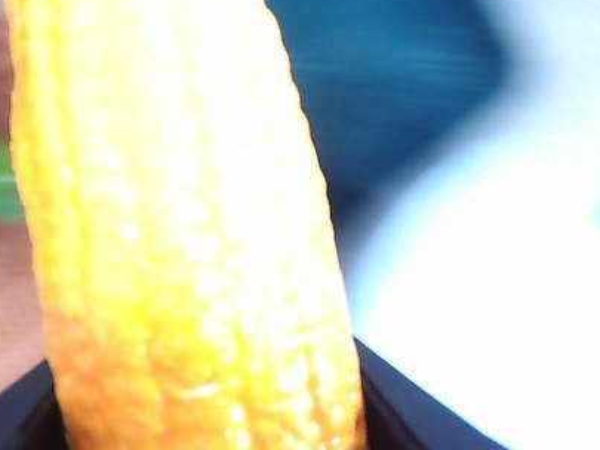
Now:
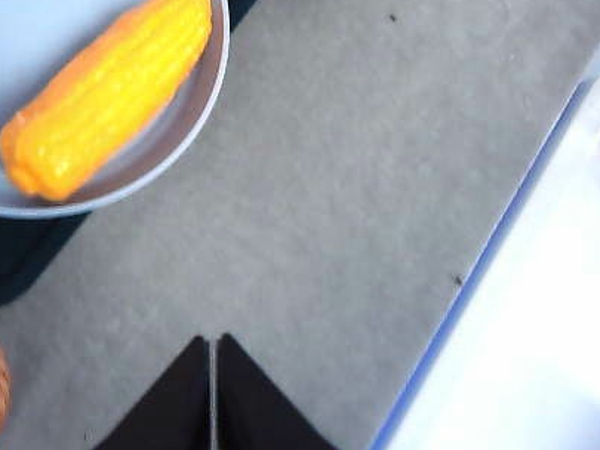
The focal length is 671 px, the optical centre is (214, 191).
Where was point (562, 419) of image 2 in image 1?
out of view
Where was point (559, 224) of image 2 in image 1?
out of view
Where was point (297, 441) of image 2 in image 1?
on the gripper
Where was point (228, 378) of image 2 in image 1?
on the gripper
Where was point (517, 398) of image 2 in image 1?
out of view
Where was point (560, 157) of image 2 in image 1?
out of view
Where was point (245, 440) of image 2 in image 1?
on the gripper
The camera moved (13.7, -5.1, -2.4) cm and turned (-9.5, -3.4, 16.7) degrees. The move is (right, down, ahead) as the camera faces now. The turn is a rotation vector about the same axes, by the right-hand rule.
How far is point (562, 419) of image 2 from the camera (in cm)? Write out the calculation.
In image 1: out of view, so can't triangulate
Depth by eye ≈ 41.0 cm
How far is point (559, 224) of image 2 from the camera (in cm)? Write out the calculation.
In image 1: out of view, so can't triangulate
Depth by eye ≈ 42.8 cm
